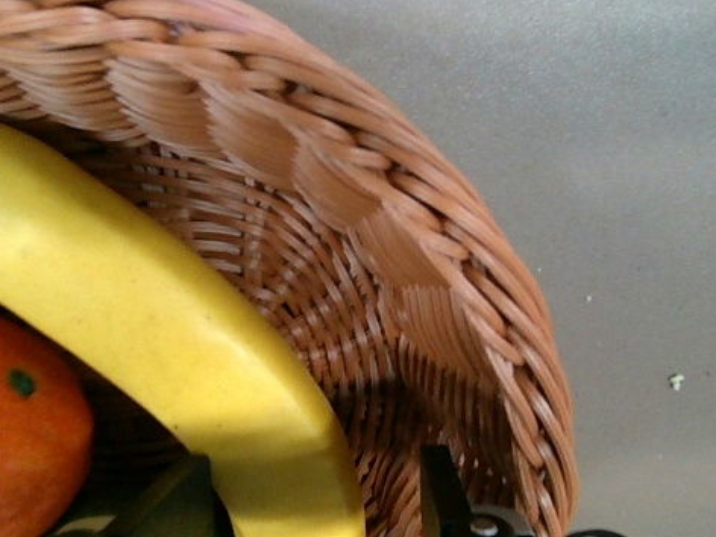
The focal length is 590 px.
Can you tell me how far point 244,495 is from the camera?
0.480 feet

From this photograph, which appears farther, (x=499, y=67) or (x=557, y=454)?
(x=499, y=67)

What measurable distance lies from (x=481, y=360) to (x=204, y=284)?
0.213 ft

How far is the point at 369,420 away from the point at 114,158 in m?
0.110

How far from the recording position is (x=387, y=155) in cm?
11.1

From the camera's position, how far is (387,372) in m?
0.183

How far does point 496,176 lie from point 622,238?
4.7 centimetres

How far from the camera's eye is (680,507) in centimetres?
22.4

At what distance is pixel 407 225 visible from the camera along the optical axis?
0.379 ft

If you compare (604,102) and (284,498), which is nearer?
(284,498)

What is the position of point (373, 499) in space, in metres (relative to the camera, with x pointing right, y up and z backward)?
(0.005, -0.075, -0.191)

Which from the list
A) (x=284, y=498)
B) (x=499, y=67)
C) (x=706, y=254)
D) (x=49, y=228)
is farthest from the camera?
(x=706, y=254)

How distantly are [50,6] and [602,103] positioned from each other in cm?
14.5

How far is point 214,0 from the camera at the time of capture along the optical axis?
4.09 inches

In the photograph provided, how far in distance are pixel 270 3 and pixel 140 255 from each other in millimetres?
80

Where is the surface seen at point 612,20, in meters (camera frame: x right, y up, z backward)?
(0.072, 0.070, -0.164)

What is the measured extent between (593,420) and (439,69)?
133 millimetres

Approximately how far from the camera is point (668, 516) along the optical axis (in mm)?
225

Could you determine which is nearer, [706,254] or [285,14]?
[285,14]

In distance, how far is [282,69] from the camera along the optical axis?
0.347 ft

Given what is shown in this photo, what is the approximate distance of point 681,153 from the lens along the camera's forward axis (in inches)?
7.02

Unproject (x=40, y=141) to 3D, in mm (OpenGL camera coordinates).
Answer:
(-75, 30, -136)

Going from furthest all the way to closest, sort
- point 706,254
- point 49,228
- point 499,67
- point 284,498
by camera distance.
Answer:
point 706,254
point 499,67
point 284,498
point 49,228
